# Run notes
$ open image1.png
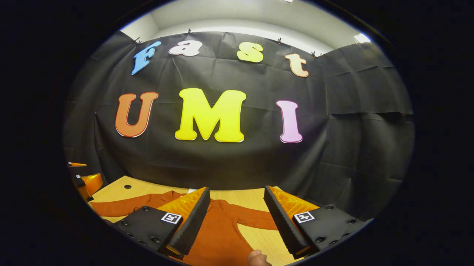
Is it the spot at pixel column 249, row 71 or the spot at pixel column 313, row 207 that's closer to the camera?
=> That's the spot at pixel column 313, row 207.
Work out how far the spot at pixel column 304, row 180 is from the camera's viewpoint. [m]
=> That's 0.774 metres.
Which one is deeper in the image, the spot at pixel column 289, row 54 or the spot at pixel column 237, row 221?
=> The more distant is the spot at pixel column 289, row 54.
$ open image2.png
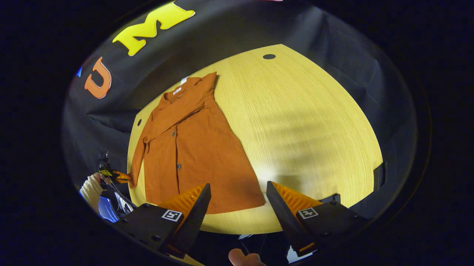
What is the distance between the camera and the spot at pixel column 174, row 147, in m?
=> 0.348 metres from the camera.
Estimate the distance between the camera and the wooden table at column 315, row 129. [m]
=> Around 0.235 metres.
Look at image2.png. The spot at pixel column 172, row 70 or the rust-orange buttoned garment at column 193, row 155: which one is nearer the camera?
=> The rust-orange buttoned garment at column 193, row 155 is closer.
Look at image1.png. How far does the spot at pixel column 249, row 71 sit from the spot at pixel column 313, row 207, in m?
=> ~0.884 metres
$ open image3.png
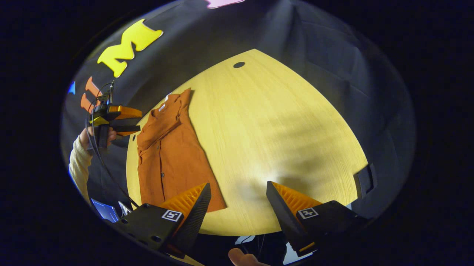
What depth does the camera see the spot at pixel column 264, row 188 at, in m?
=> Somewhere near 0.221 metres.
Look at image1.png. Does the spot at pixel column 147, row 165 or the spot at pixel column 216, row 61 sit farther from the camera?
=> The more distant is the spot at pixel column 216, row 61.
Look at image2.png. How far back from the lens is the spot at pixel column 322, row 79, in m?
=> Roughly 0.269 metres from the viewpoint.
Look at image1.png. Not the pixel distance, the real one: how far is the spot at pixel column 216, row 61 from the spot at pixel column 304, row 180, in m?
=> About 1.213 metres, straight-line.
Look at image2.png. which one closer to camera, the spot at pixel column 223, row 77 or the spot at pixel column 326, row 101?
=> It looks like the spot at pixel column 326, row 101 is nearer.
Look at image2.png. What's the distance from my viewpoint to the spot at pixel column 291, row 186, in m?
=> 0.209 metres from the camera.
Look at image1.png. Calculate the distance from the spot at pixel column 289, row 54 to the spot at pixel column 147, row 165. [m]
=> Estimated: 1.566 metres.
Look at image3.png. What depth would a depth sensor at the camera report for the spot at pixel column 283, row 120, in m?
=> Roughly 0.267 metres.
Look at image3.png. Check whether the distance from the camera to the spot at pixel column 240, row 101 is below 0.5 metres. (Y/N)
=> Y.
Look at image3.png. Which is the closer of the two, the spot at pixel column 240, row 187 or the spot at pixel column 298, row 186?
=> The spot at pixel column 298, row 186 is in front.
